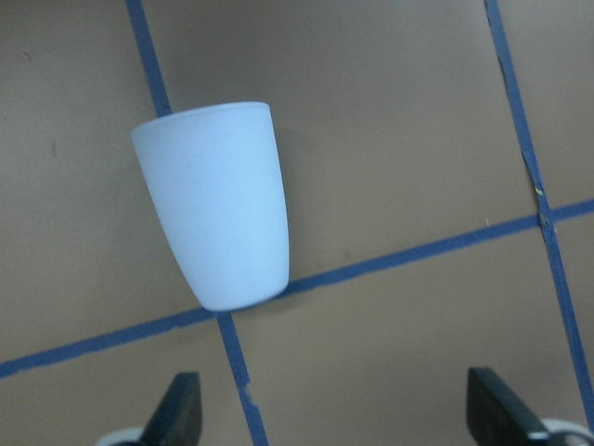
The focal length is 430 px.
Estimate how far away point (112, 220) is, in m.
0.298
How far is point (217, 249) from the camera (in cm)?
24.9
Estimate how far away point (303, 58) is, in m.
0.309
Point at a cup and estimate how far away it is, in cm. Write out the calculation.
Pixel: (209, 158)
Edge pixels: (197, 109), (241, 307)
Span in the image = sqrt((241 - 197)**2 + (307 - 109)**2) = 203 px
Real span ~ 11.5 cm
Distance from the camera = focal length * real span / span in the image = 430 * 11.5 / 203 = 24.4 cm
